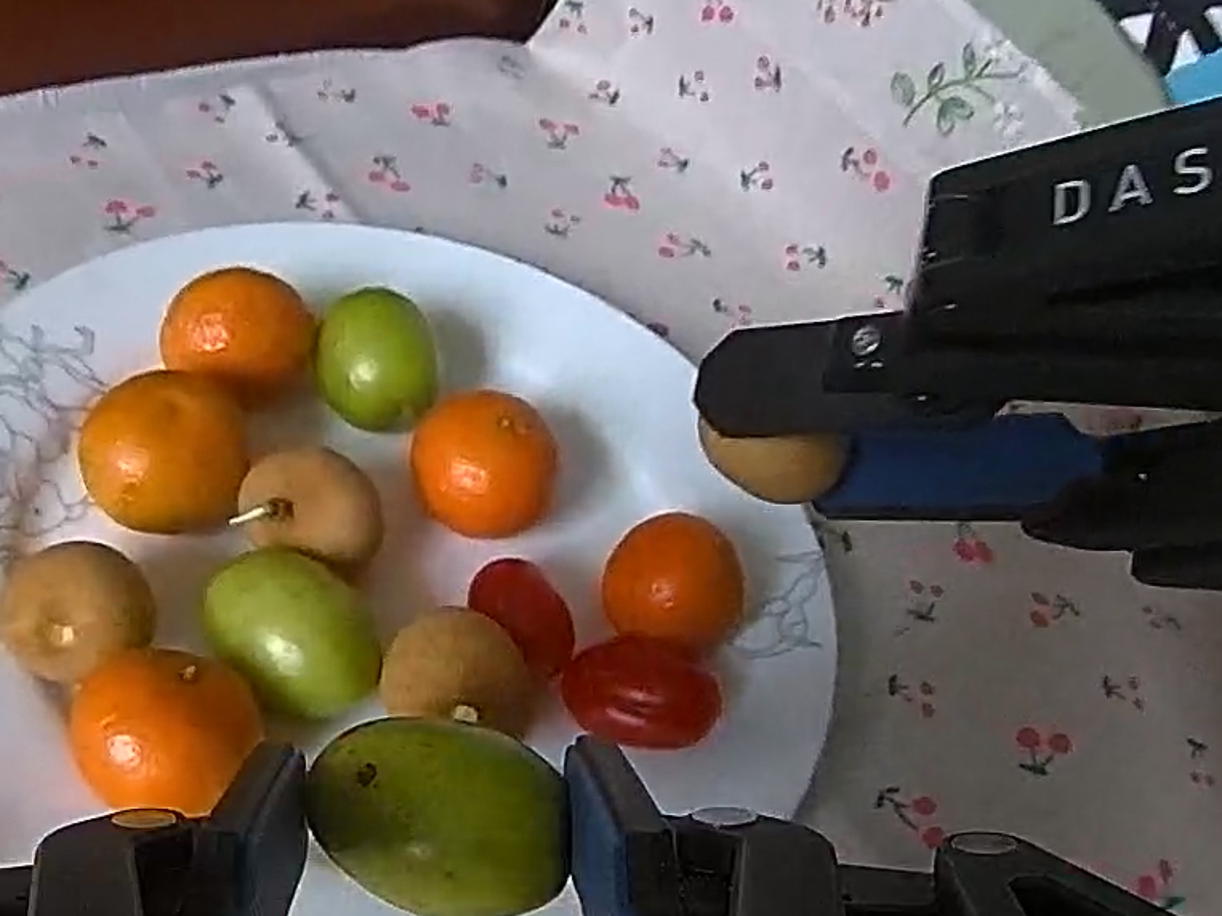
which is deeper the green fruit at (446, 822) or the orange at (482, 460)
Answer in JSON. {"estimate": "orange"}
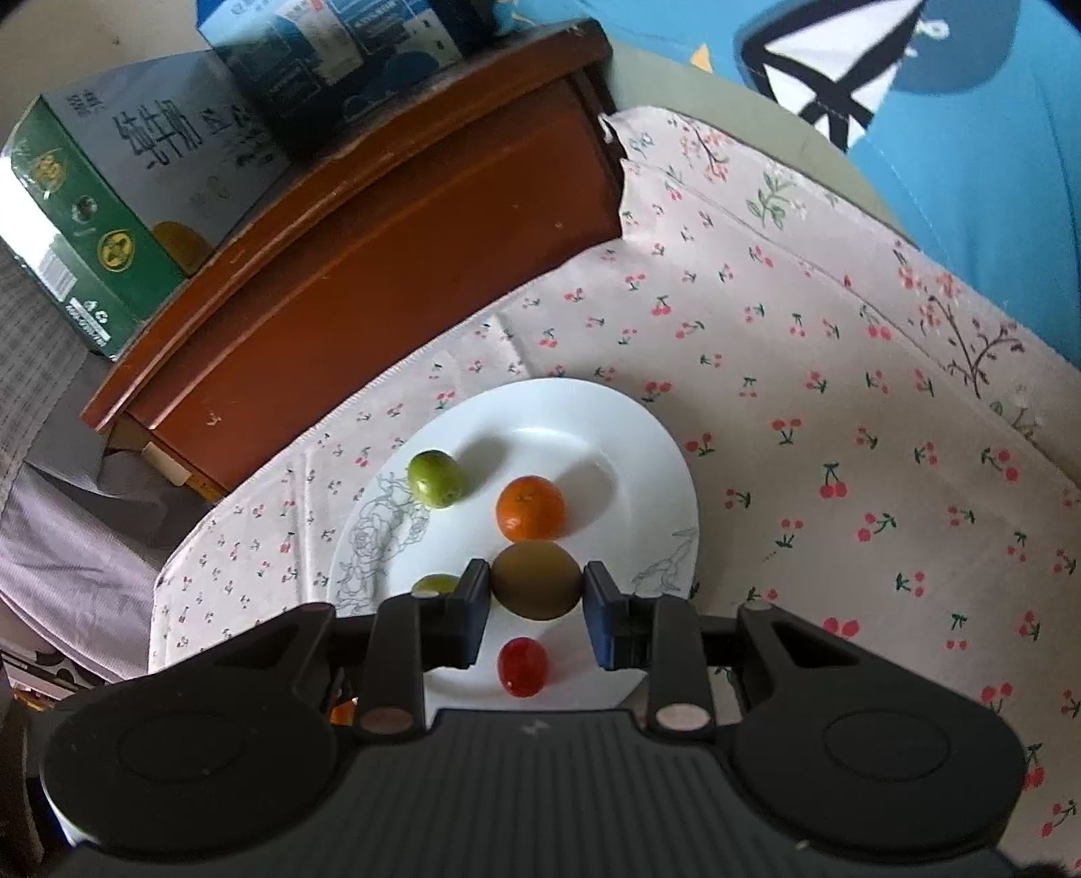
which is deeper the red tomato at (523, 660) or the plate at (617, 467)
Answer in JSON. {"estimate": "plate"}
